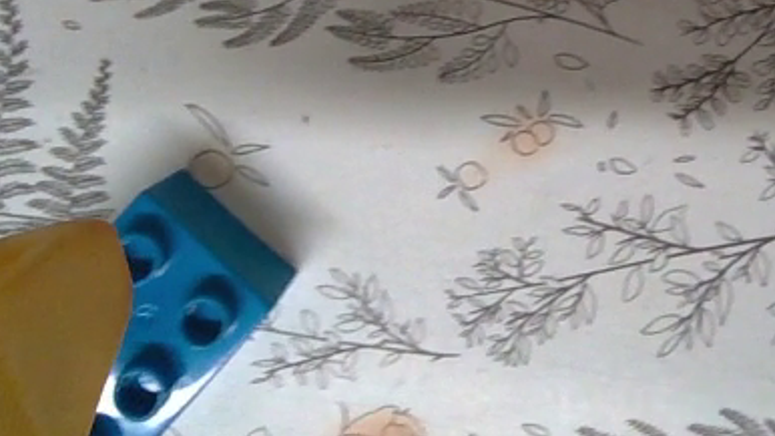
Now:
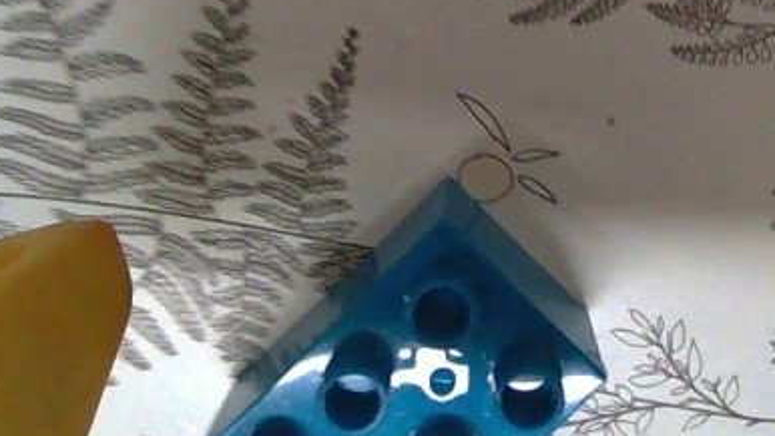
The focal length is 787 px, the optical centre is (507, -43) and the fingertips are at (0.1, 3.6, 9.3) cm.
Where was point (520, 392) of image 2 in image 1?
[203, 322]
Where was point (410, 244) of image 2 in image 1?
[125, 213]
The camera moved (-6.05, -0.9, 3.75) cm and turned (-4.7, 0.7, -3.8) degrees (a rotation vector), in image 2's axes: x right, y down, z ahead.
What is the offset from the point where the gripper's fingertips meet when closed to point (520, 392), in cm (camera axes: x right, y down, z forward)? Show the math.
In image 1: (203, 322)
Lens distortion: small
Without the rotation = (203, 322) rotated by (4.7, -0.7, 3.8) degrees = (181, 228)
Shift in x = 181 - 520 = -339 px
Pixels from centre = 181 - 507 = -326 px
Depth = (focal length × move right - pixels from centre × move ahead) / shift = (787 × (-6.05) - (-326) × 3.75) / (-339) = (-4761.35 - (-1222.5)) / (-339) = -3538.85 / (-339) = 10.4 cm
Right of the camera = (x - centre x) × depth / focal length = (520 - 507) × 10.4 / 787 = 0.2 cm
Down from the camera = (y - centre y) × depth / focal length = (392 - (-43)) × 10.4 / 787 = 5.7 cm
From the fingertips = (right, down, depth) - fingertips = (0.2, 5.7, 10.4) - (0.1, 3.6, 9.3) = (0.1, 2.1, 1.1) cm
Would closing now pinch that exact spot? no
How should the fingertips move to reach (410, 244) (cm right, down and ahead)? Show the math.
In image 1: (125, 213)
Lens distortion: small
Without the rotation = (125, 213) rotated by (4.7, -0.7, 3.8) degrees = (108, 119)
Shift in x = 108 - 410 = -302 px
Pixels from centre = 108 - 507 = -399 px
Depth = (focal length × move right - pixels from centre × move ahead) / shift = (787 × (-6.05) - (-399) × 3.75) / (-302) = (-4761.35 - (-1496.25)) / (-302) = -3265.1 / (-302) = 10.8 cm
Right of the camera = (x - centre x) × depth / focal length = (410 - 507) × 10.8 / 787 = -1.3 cm
Down from the camera = (y - centre y) × depth / focal length = (244 - (-43)) × 10.8 / 787 = 3.9 cm
From the fingertips = (right, down, depth) - fingertips = (-1.3, 3.9, 10.8) - (0.1, 3.6, 9.3) = (-1.4, 0.3, 1.5) cm
Would closing now pinch that exact spot? maybe
